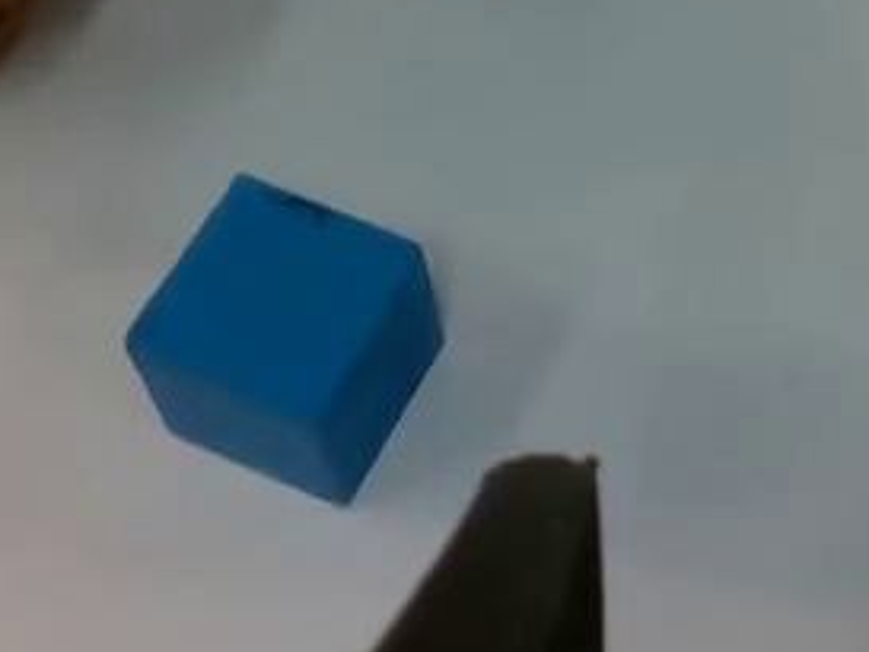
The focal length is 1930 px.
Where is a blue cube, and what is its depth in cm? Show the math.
Location: (288, 335)
Edges: (171, 276), (413, 397)
Apparent size = √((413 − 171)² + (397 − 276)²) = 271 px
True size ≈ 6.5 cm
Depth = focal length × true size / apparent size = 1930 × 6.5 / 271 = 46.3 cm
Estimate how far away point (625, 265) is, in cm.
49.5
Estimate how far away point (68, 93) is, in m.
0.531
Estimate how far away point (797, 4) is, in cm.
54.4
